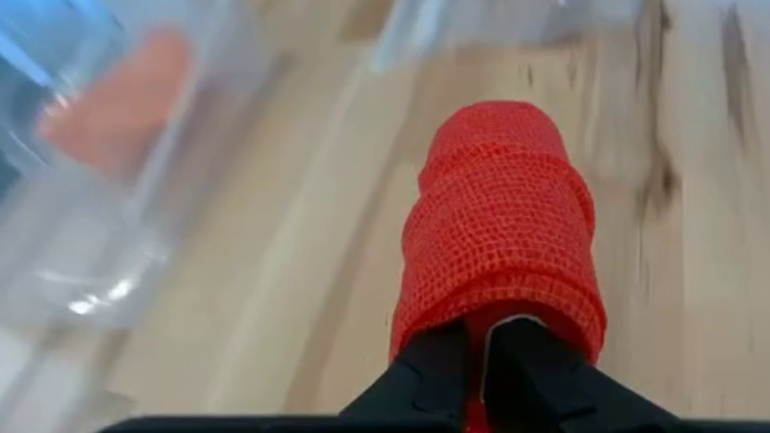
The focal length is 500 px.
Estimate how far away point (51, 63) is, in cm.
33.0
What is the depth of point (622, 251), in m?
0.19
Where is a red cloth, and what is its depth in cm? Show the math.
Position in the image: (501, 219)
Endpoints: (404, 260), (596, 281)
Size in the image = sqrt((596 - 404)^2 + (281 - 260)^2) = 193 px
True size: about 4.0 cm
Distance from the camera = focal length * true size / size in the image = 500 * 4.0 / 193 = 10.4 cm
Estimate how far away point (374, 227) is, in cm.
23.7
